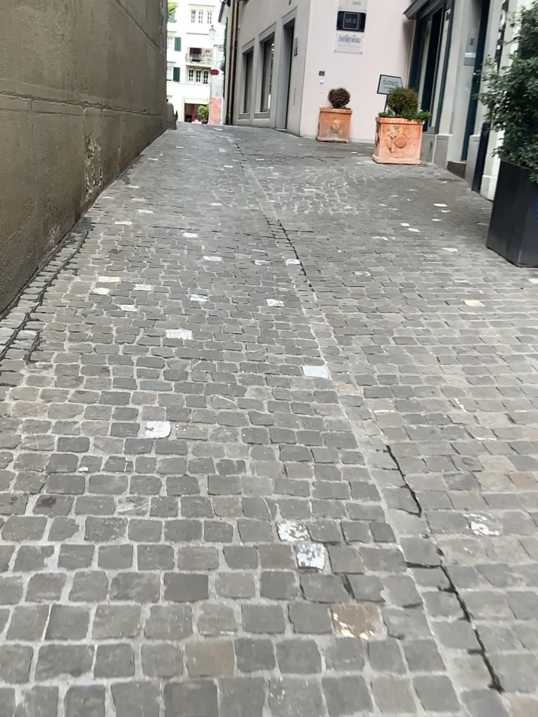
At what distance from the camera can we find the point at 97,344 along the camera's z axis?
307cm

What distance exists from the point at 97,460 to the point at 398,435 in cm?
104

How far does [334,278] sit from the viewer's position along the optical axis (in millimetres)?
4329

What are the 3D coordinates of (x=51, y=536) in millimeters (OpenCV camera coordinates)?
(-556, 456, 1926)

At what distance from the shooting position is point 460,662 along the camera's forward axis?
5.59ft

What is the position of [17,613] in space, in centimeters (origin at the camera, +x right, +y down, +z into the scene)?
(-56, 57, 168)

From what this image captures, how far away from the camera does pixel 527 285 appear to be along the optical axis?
4304 mm

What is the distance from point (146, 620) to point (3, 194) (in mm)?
2035

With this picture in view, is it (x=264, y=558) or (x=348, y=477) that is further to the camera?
(x=348, y=477)

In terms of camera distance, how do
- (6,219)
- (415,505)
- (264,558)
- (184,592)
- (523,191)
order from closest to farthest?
1. (184,592)
2. (264,558)
3. (415,505)
4. (6,219)
5. (523,191)

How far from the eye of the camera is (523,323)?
12.1 feet

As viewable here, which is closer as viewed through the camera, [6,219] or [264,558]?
[264,558]

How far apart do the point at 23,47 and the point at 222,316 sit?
1551mm

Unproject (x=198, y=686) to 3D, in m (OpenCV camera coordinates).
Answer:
(-0.14, 0.67, 1.55)

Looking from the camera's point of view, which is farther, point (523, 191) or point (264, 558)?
point (523, 191)

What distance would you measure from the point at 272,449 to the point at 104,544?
0.71 m

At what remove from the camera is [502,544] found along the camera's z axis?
2099 millimetres

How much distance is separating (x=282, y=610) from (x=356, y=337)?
186 cm

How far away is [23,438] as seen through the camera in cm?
233

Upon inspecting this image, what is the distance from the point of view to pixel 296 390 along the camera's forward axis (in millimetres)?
2902

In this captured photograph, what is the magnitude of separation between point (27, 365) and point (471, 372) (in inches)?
70.7

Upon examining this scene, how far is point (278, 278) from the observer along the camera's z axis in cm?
423

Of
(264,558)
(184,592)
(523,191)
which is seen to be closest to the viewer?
(184,592)
